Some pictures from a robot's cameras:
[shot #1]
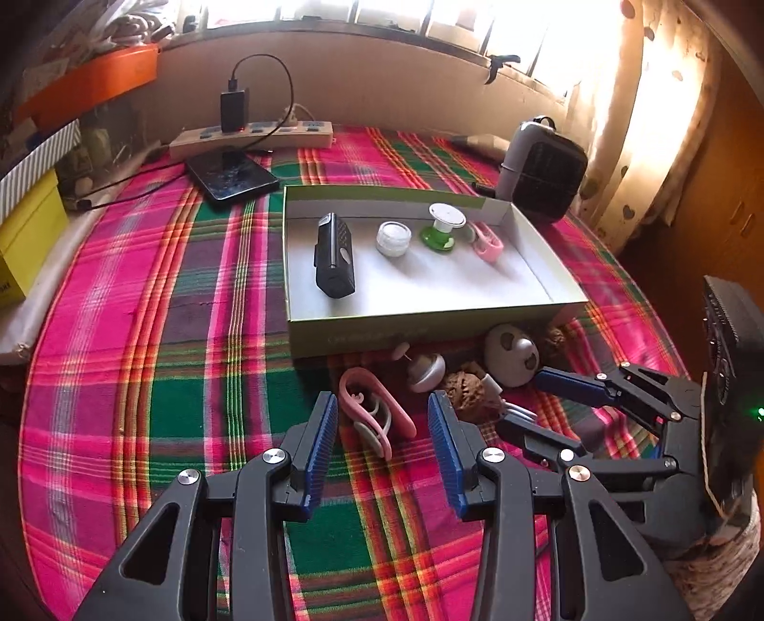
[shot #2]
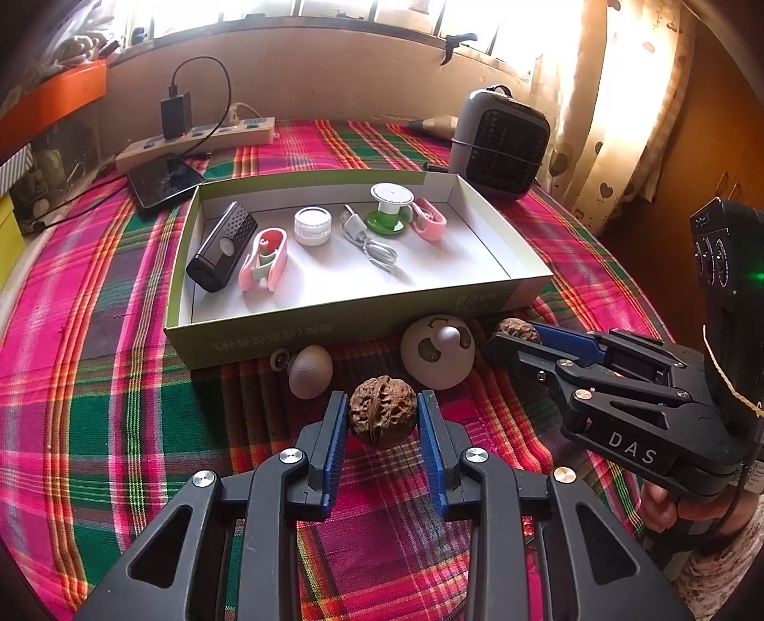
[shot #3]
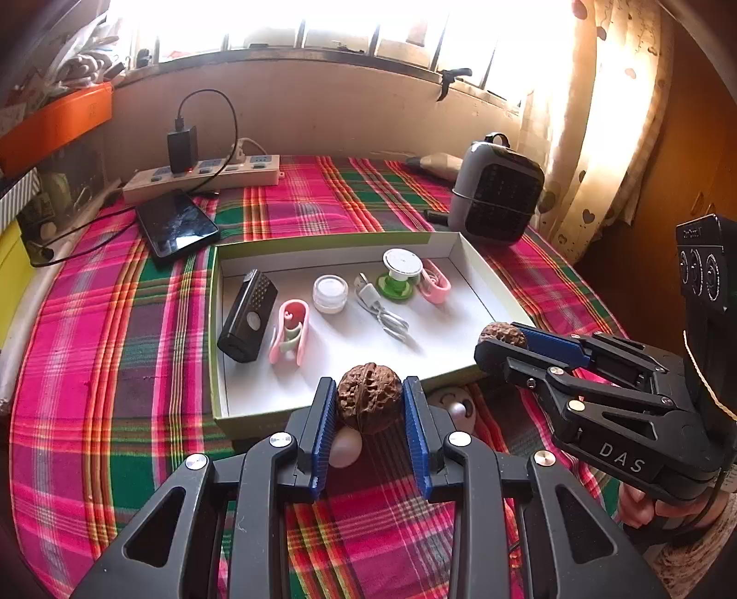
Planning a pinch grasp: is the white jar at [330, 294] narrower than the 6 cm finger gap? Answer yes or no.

yes

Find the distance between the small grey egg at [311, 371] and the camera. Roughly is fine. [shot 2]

12 cm

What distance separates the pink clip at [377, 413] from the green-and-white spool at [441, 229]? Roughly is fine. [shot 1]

17 cm

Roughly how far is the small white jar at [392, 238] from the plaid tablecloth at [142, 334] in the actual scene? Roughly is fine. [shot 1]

20 cm

